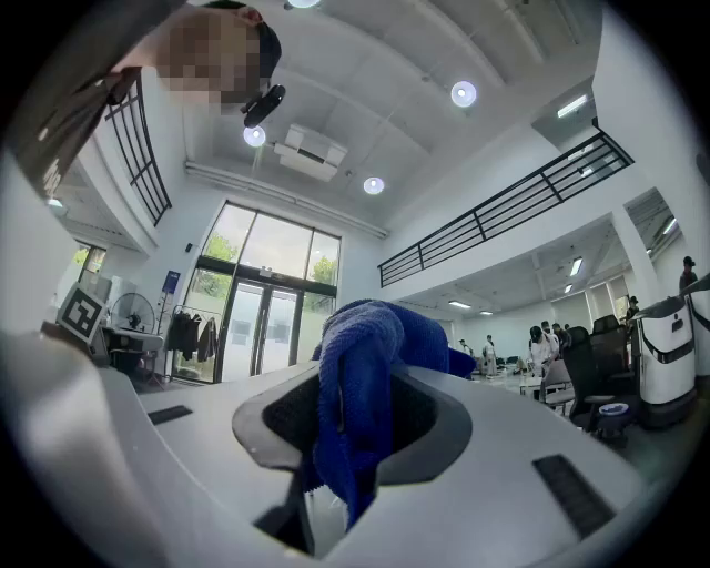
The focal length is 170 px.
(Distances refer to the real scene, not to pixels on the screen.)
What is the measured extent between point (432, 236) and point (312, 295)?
10.955 ft

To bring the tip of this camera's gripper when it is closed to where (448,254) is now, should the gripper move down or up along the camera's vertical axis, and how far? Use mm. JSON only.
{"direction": "up", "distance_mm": 628}

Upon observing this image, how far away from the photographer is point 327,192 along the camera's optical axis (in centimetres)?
497.2

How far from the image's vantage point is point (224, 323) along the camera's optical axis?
301.2cm

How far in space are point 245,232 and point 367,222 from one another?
3704 millimetres

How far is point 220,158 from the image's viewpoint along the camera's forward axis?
3413 millimetres

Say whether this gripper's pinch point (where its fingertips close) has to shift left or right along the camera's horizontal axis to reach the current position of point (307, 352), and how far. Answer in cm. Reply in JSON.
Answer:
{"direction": "left", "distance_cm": 110.5}

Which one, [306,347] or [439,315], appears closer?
[306,347]

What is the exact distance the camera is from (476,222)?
9.285 feet

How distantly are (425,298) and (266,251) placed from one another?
468.8cm

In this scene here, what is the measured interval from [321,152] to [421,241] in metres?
3.222

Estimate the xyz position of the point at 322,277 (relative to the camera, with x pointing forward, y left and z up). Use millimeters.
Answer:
(4608, 886, 84)

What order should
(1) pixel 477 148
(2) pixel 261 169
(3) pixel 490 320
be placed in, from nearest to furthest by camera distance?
(1) pixel 477 148 → (2) pixel 261 169 → (3) pixel 490 320

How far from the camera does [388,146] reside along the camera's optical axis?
378.3 centimetres

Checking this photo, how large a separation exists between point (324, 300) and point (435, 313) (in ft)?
14.520

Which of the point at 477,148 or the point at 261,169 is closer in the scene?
the point at 477,148

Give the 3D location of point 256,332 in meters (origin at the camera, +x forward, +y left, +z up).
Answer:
(3.335, 2.154, -1.137)

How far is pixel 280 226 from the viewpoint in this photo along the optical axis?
4.416 meters

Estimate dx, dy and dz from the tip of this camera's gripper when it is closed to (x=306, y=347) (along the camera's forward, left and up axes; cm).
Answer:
(370.3, 113.5, -155.8)

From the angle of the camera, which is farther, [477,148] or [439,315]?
[439,315]

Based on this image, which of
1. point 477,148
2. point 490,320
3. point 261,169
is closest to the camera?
point 477,148

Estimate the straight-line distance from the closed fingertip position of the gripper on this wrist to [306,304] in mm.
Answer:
4277

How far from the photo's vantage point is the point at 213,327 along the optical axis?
103.52 inches

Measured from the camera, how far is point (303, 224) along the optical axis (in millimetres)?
4755

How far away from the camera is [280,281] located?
3903 millimetres

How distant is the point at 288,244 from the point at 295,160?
218.1cm

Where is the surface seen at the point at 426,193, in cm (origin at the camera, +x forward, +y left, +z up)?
(412.2, -199.1, 240.8)
